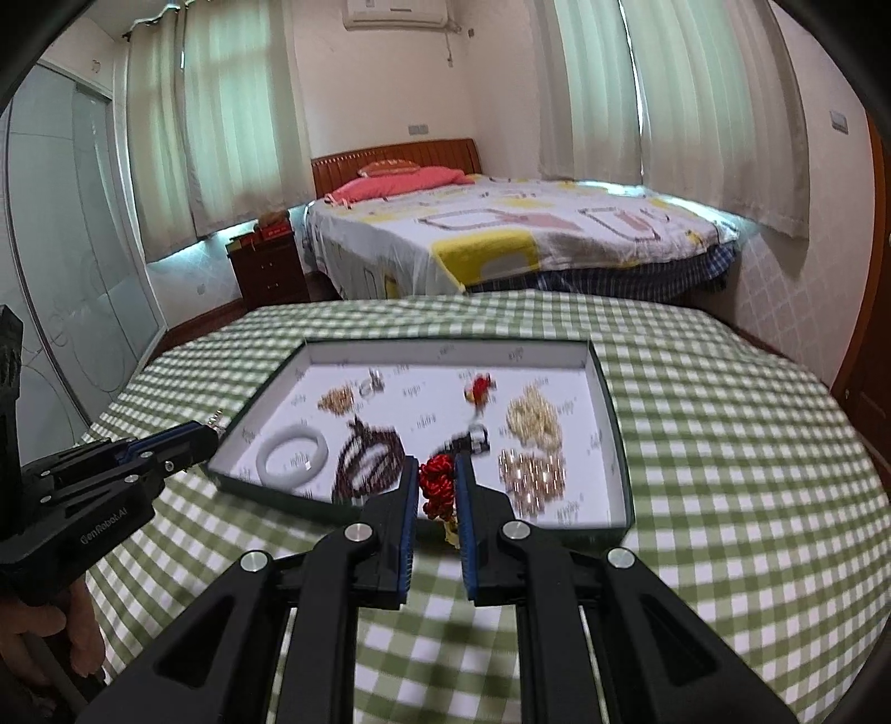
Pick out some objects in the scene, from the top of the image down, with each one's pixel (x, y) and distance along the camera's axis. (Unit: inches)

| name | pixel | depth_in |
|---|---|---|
| red pillow | [359, 189] | 74.0 |
| bed | [490, 234] | 24.0 |
| brown wooden nightstand | [269, 272] | 76.8 |
| silver ring | [373, 385] | 14.1 |
| white jewelry tray | [430, 391] | 13.4 |
| black hair clip | [475, 441] | 10.6 |
| dark red bead necklace | [372, 460] | 10.6 |
| white bangle | [287, 481] | 10.1 |

